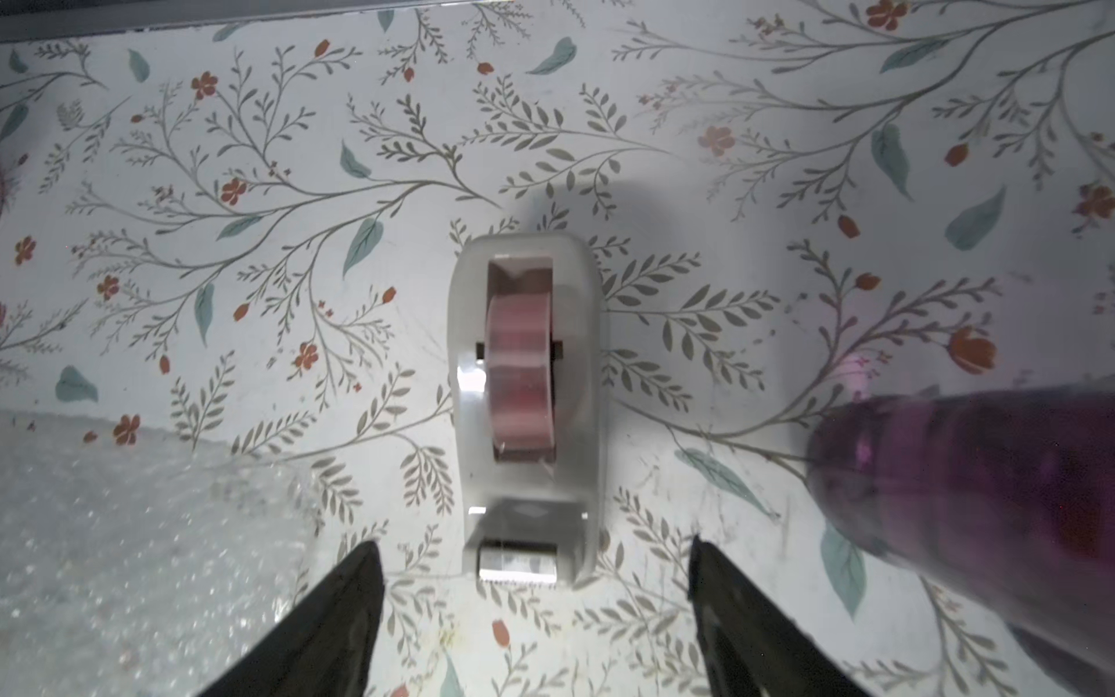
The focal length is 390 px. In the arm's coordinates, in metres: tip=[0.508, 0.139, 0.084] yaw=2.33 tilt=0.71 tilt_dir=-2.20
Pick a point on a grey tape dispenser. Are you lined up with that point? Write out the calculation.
Grey tape dispenser: at (524, 361)
Spot straight below the gripper: (561, 529)
Error right in the image ≈ -0.009 m
Error up in the image ≈ 0.050 m
Image right, in the arm's axes = (cos(yaw), sin(yaw)) = (cos(2.33), sin(2.33)) = (-0.688, 0.725)
Image up, in the arm's axes = (-sin(yaw), cos(yaw)) = (-0.725, -0.688)
Move = error right · image right + error up · image up = -0.009 · (-0.688, 0.725) + 0.050 · (-0.725, -0.688) = (-0.030, -0.041) m
New position = tip + move = (0.508, 0.139) + (-0.030, -0.041) = (0.478, 0.098) m
Length of the move = √((-0.030)² + (-0.041)²) = 0.051 m
Lined up (within 0.02 m)? 0.051 ≥ 0.02, so no
